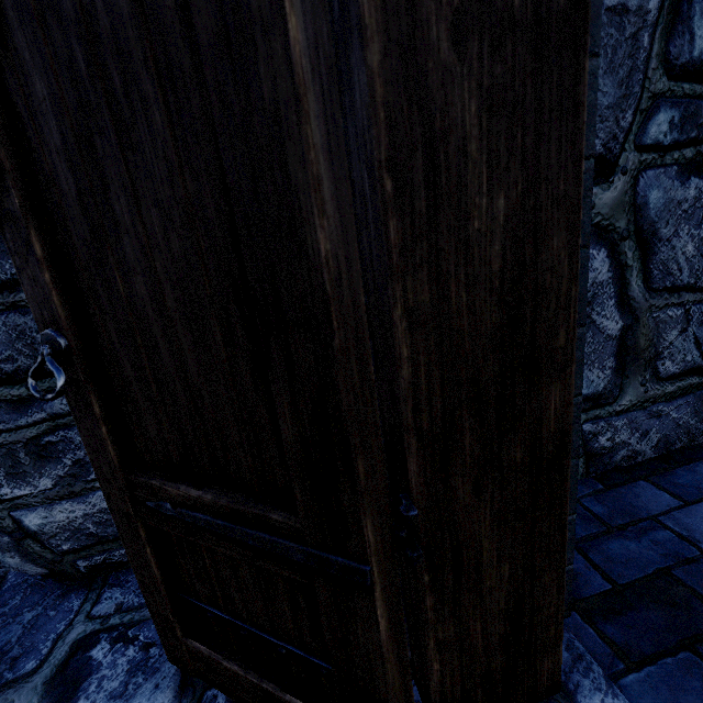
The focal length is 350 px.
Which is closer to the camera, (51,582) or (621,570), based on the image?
(621,570)

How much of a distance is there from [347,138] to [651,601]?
5.23 feet

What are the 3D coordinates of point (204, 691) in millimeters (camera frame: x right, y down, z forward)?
(-435, 1008, 1042)

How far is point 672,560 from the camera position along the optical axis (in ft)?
4.06

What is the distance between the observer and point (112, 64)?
53cm

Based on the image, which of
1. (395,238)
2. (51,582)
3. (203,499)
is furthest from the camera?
(51,582)

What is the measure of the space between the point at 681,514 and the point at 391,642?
1481 millimetres

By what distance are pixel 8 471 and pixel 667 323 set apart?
276 centimetres

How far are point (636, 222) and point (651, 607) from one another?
4.48 ft

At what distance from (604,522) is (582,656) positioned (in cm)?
59

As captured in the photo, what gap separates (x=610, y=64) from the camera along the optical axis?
4.00ft

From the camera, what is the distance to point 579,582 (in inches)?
47.5

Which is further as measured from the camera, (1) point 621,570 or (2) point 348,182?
(1) point 621,570

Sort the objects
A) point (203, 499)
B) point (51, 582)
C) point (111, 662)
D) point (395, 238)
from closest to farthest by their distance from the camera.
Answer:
point (395, 238) → point (203, 499) → point (111, 662) → point (51, 582)

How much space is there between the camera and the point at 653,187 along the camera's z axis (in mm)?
1380

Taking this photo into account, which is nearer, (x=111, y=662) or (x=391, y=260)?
(x=391, y=260)

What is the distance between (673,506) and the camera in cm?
146

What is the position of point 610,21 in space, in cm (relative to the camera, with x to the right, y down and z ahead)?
(87, -111, 118)

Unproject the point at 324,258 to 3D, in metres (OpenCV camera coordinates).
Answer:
(-0.03, -0.11, 0.43)

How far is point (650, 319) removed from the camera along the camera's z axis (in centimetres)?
154

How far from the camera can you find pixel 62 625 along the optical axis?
131 cm

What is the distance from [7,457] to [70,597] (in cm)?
63

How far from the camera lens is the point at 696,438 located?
1.81 metres
